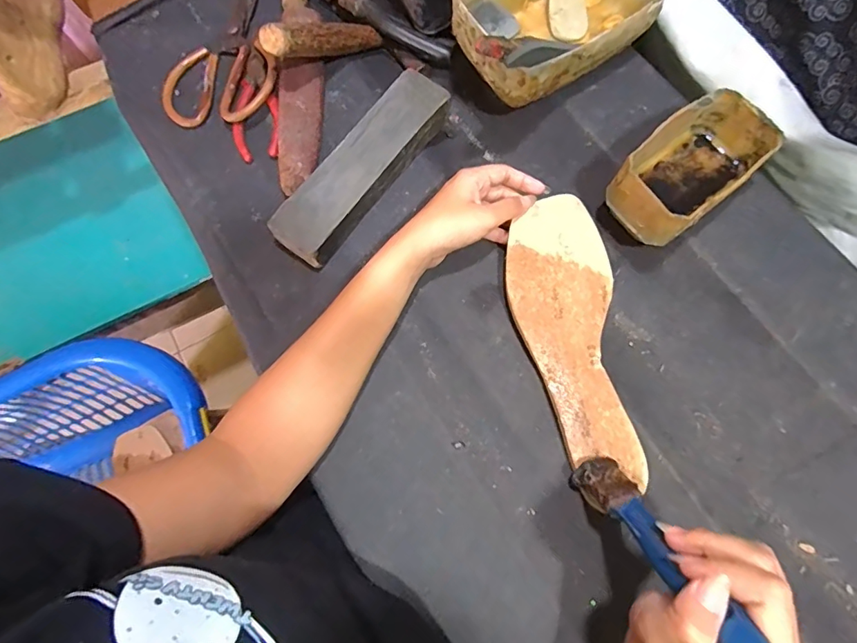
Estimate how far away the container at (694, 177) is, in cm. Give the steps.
Endpoints: (620, 224), (755, 105)
True size ≈ 15.1 cm
Size in pixels = √((755 − 620)² + (224 − 105)²) = 180 px
Focal length ≈ 490 px
Distance from the camera = focal length × true size ÷ size in pixels = 490 × 15.1 ÷ 180 = 41.1 cm
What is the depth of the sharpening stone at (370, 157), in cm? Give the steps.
Endpoints: (435, 82), (289, 252)
True size ≈ 19.8 cm
Size in pixels = √((435 − 289)² + (252 − 82)²) = 224 px
Distance from the camera = focal length × true size ÷ size in pixels = 490 × 19.8 ÷ 224 = 43.3 cm
